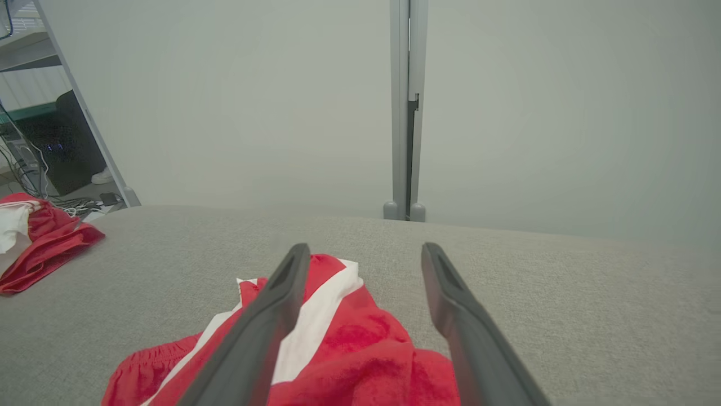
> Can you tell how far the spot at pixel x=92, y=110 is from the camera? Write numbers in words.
eighty-five centimetres
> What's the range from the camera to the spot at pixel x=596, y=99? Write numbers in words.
fifty-one centimetres
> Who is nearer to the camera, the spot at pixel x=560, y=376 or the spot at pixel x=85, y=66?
the spot at pixel x=560, y=376
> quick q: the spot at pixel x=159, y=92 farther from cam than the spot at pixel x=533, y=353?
yes
